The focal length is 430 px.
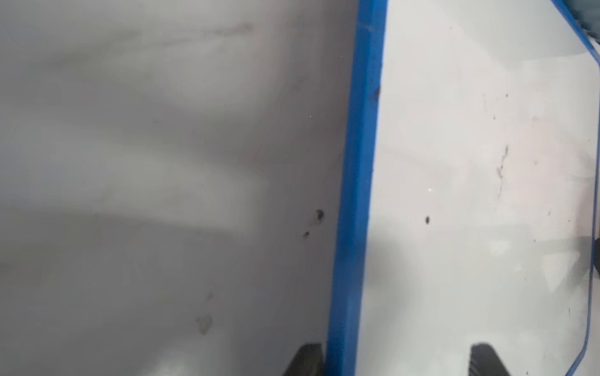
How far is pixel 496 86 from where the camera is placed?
151 millimetres

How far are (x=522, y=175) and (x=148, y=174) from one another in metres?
0.156

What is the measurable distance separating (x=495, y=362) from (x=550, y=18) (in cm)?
16.7

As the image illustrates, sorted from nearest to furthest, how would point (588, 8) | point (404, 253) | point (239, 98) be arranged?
point (239, 98)
point (404, 253)
point (588, 8)

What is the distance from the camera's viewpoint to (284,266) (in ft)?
0.413

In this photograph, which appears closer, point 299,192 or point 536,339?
point 299,192

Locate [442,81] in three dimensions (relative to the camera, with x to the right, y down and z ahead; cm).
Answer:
(4.5, -3.2, 12.7)

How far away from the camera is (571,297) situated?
27.1cm

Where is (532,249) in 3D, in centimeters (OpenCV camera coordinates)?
(12.2, 3.1, 20.8)

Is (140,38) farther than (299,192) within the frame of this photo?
No

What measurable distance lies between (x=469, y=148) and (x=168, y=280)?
10.0 cm

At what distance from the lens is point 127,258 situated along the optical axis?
102 mm

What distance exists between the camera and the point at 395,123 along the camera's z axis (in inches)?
4.62

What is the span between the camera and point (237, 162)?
0.369ft

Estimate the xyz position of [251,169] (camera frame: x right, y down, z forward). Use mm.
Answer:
(-11, -5, 115)

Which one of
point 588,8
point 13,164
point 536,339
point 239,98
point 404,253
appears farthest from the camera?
point 536,339

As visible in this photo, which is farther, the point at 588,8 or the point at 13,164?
the point at 588,8

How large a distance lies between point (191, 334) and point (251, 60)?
0.063 m

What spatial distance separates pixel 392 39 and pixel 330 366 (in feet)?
0.255

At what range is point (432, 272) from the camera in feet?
0.460

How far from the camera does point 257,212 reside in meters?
0.118

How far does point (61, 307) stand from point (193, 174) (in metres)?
0.033

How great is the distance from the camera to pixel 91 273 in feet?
0.324
